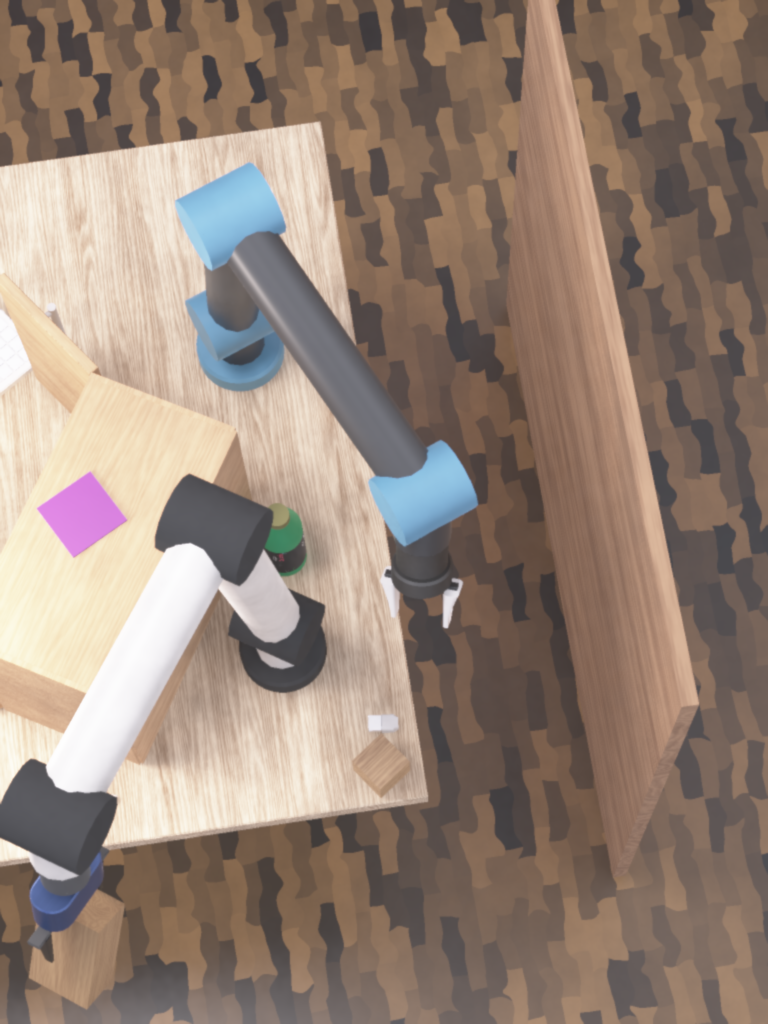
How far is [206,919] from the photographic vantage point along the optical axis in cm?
341.5

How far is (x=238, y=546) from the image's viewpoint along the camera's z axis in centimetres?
216.3

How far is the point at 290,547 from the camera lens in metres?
2.762

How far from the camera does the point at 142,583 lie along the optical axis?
253.9 centimetres

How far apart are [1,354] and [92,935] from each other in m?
0.935

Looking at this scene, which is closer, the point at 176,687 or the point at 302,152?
the point at 176,687

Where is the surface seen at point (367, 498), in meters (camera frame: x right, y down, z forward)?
(-0.021, -0.018, 2.892)

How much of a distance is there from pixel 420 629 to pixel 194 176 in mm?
884

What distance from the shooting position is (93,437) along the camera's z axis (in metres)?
2.602

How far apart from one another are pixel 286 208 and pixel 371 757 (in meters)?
0.790

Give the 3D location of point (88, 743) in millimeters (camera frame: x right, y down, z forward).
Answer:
(-284, 223, 2141)

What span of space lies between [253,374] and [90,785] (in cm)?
90.2

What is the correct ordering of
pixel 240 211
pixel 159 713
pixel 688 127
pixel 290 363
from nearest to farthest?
pixel 240 211, pixel 159 713, pixel 290 363, pixel 688 127

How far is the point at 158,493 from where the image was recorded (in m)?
2.576

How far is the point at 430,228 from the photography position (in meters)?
3.813

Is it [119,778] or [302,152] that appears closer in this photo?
[119,778]

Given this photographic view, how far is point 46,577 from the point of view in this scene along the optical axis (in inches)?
100.14
